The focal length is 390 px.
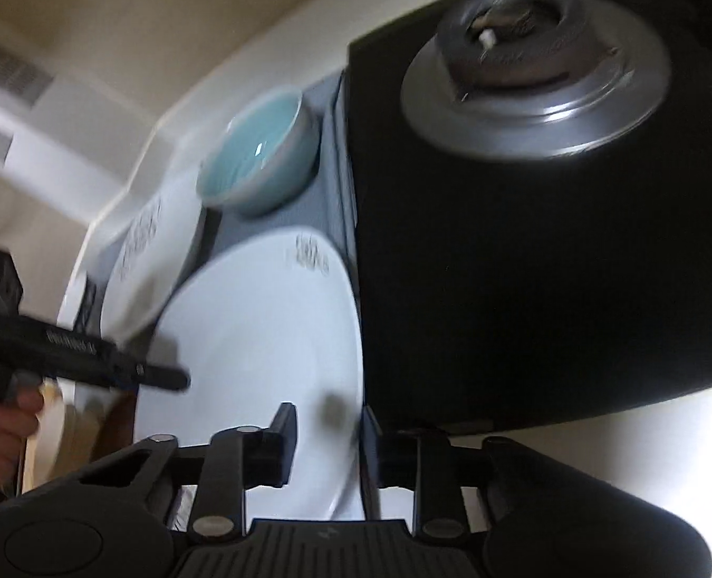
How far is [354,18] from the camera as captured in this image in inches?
16.55

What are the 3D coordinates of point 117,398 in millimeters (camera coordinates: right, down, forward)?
(-240, 107, 336)

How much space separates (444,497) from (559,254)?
14.2 cm

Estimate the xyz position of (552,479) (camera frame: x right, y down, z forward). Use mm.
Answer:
(41, 38, 67)

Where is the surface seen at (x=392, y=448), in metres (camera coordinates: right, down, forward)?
(0.009, 0.040, 0.094)

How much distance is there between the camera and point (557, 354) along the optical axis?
152 millimetres

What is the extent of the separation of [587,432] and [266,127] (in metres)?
0.34

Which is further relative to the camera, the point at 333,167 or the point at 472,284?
the point at 333,167

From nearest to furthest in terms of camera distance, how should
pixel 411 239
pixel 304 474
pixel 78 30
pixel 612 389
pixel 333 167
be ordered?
pixel 612 389 < pixel 304 474 < pixel 411 239 < pixel 333 167 < pixel 78 30

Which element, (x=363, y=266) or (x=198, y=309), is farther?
(x=198, y=309)

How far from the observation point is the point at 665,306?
5.11 inches

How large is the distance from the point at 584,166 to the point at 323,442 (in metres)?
0.20

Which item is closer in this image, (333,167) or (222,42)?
(333,167)

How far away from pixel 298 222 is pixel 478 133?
5.61 inches

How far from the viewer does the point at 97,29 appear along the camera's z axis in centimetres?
39.0

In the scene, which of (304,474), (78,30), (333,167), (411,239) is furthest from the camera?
(78,30)

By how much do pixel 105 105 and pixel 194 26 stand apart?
0.666 ft

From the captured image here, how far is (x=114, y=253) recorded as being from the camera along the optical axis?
20.75 inches

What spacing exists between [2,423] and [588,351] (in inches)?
14.10

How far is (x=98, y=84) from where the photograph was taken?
0.48m

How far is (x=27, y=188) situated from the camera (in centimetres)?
47.2

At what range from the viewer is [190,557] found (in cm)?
4.4

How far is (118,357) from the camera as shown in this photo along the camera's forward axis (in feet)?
0.73
